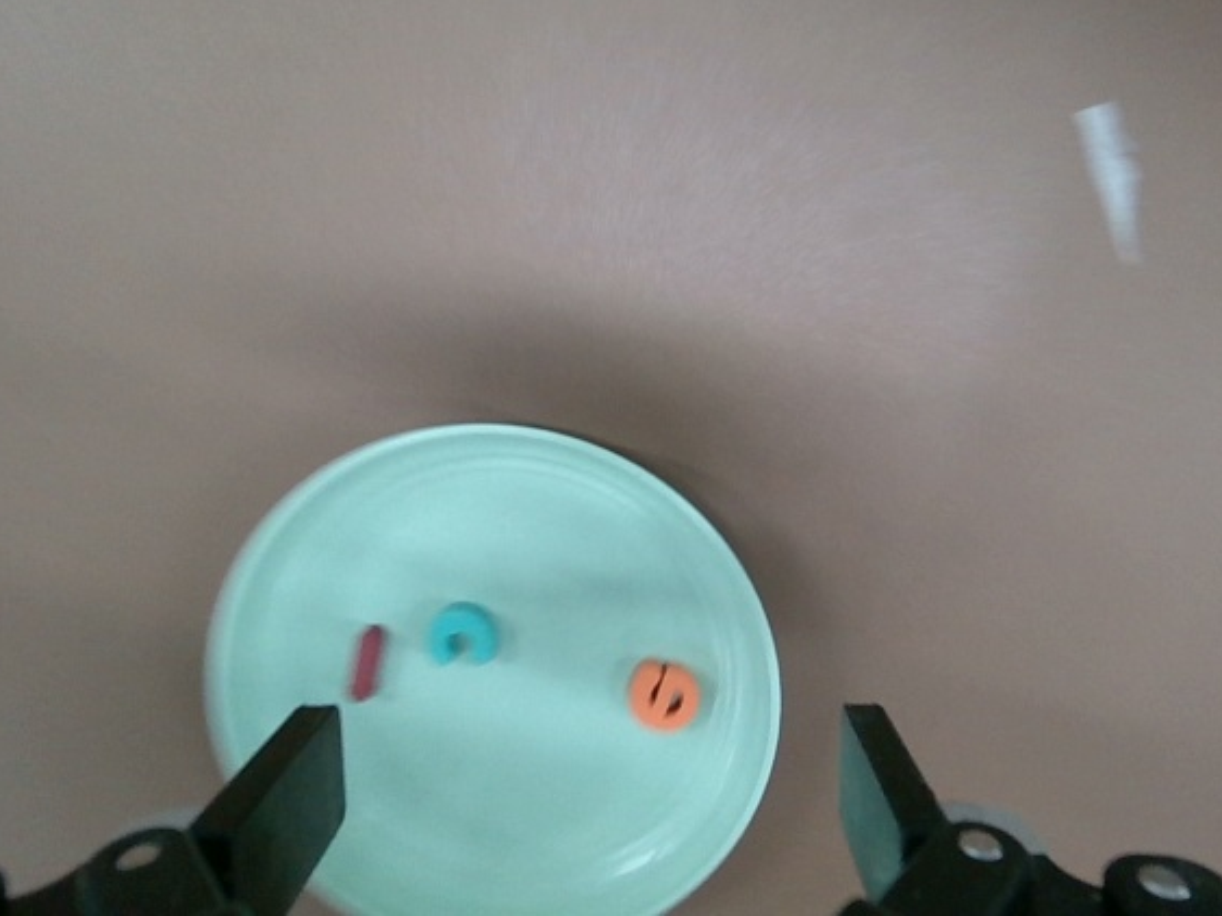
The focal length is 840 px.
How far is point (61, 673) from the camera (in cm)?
32.7
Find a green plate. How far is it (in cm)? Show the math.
Location: (513, 786)
Edges: (207, 670), (775, 670)
Apparent size = 775 - 207 = 568 px
True size ≈ 20.1 cm
Distance from the camera = focal length * true size / apparent size = 840 * 20.1 / 568 = 29.7 cm
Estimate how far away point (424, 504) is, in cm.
30.2
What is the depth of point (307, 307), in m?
0.30
